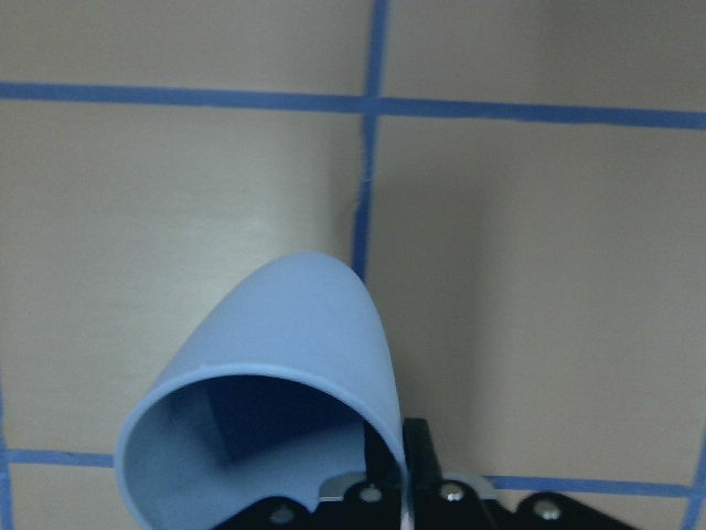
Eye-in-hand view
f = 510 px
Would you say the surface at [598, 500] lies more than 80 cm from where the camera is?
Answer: no
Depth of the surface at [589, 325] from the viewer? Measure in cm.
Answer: 32
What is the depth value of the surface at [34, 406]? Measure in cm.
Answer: 35
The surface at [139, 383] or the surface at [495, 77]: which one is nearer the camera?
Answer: surface at [495, 77]
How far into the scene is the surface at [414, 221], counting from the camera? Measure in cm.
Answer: 32
